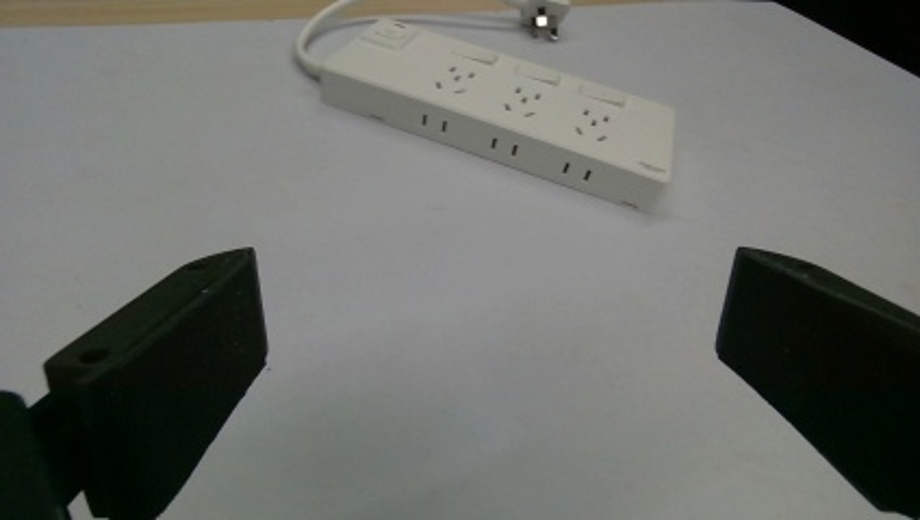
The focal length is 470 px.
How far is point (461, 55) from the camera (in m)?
0.31
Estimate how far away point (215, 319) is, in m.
0.08
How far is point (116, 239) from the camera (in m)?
0.20
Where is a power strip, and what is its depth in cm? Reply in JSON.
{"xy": [500, 111], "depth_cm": 27.3}
